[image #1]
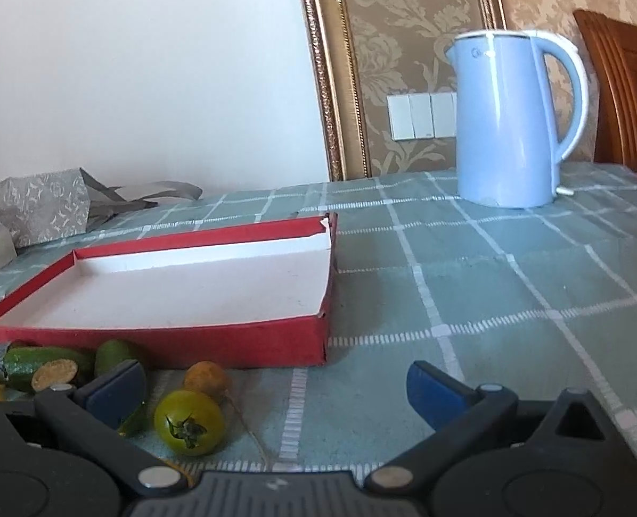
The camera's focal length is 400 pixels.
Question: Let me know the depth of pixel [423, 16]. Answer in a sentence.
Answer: Pixel [423, 16] is at a depth of 66 cm.

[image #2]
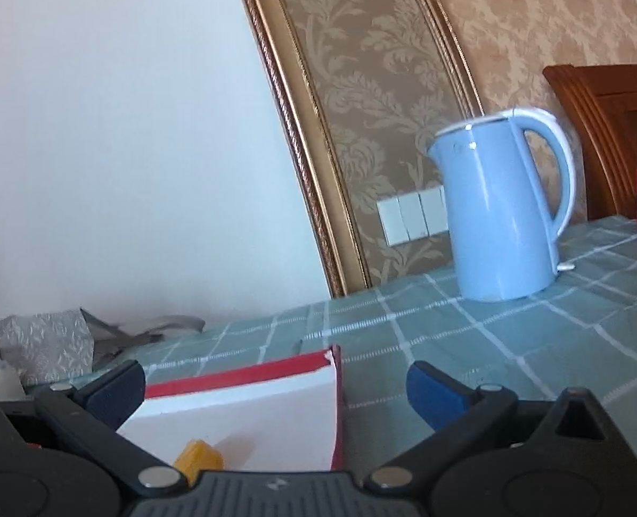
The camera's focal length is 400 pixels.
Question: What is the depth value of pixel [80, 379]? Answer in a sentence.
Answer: Pixel [80, 379] has a depth from the camera of 56 cm.

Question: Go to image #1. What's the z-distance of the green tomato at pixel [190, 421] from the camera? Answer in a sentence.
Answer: The image puts the green tomato at pixel [190, 421] at a depth of 16 cm.

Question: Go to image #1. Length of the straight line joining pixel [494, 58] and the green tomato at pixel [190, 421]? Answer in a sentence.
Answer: The real-world distance between pixel [494, 58] and the green tomato at pixel [190, 421] is approximately 50 cm.

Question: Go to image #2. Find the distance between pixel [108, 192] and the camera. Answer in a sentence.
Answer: The depth of pixel [108, 192] is 85 cm.

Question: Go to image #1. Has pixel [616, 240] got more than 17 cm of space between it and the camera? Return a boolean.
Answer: True

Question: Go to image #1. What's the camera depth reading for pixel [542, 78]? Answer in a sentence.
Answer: The camera depth at pixel [542, 78] is 41 cm.

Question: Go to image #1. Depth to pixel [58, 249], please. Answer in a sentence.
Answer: The range from the camera to pixel [58, 249] is 56 cm.

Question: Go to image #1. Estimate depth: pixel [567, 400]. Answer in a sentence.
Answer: The camera is separated from pixel [567, 400] by 7 cm.

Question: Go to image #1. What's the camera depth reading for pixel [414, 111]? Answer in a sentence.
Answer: The camera's distance to pixel [414, 111] comes out to 73 cm.

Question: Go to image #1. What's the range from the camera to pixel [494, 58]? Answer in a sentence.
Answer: The z-distance from the camera to pixel [494, 58] is 42 cm.

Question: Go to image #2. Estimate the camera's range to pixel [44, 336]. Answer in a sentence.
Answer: The camera sees pixel [44, 336] at a depth of 57 cm.

